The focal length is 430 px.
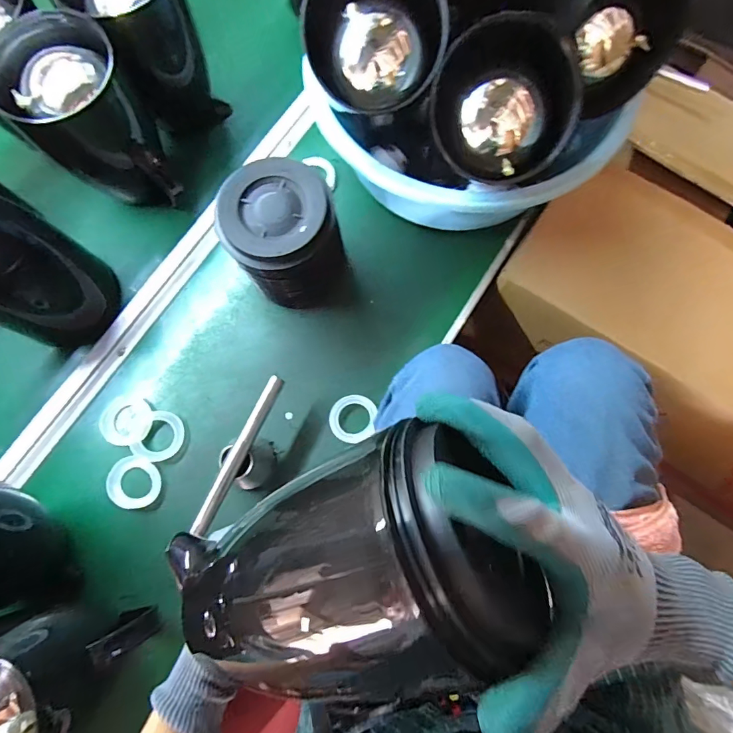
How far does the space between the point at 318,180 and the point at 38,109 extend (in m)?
0.299

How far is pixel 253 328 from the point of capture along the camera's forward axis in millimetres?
554

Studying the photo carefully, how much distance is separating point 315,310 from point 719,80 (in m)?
1.188

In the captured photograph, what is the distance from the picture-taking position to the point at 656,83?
0.615 meters

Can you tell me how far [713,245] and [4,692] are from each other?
84.5 centimetres

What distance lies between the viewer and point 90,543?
0.484 meters

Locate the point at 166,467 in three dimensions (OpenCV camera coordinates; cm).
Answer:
(-23.7, 12.0, 51.7)

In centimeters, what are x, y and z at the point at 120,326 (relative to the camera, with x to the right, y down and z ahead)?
(-31.8, -5.2, 56.2)

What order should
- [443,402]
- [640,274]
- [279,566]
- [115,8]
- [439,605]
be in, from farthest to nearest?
[640,274] > [115,8] > [279,566] > [443,402] > [439,605]

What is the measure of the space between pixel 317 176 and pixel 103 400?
0.370m

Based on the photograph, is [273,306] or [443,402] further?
[273,306]

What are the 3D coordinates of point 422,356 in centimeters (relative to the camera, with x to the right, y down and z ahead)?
(5.7, -1.0, 43.8)

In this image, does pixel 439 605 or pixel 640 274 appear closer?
pixel 439 605

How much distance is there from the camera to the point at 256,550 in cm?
30.3

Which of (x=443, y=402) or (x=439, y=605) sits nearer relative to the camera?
(x=439, y=605)

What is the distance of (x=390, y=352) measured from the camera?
0.557m

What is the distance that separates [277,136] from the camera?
61.7cm

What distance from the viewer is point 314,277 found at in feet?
1.811

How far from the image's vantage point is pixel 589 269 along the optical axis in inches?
23.50

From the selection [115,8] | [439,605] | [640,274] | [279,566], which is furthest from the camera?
[640,274]

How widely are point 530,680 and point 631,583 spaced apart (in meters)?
0.067

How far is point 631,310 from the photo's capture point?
0.597 meters

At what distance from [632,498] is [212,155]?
2.226 ft
